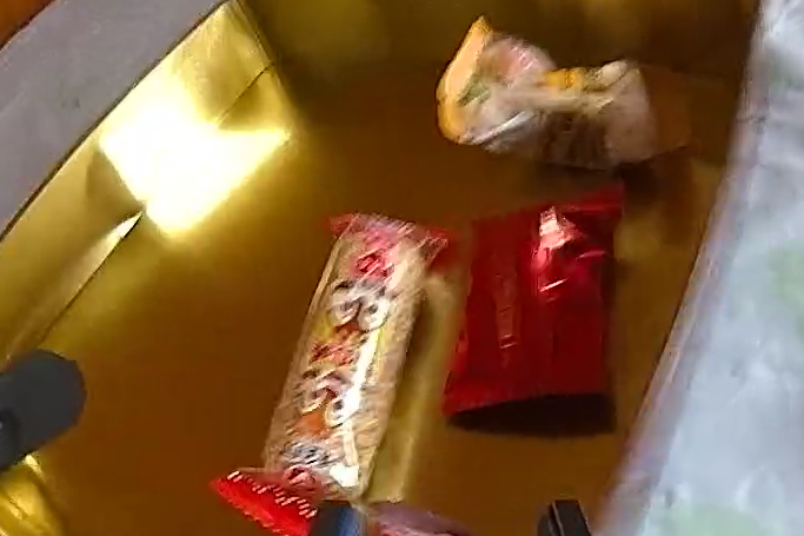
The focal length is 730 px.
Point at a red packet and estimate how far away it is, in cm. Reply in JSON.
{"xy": [540, 306], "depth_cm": 21.0}
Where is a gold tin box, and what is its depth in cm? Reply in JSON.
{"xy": [75, 259], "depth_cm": 31.3}
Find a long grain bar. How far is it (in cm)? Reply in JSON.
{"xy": [352, 353], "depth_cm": 21.2}
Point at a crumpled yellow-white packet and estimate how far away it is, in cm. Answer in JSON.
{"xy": [558, 100], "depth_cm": 23.5}
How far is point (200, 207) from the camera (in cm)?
32.4
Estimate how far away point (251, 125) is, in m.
0.35
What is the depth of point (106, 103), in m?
0.43
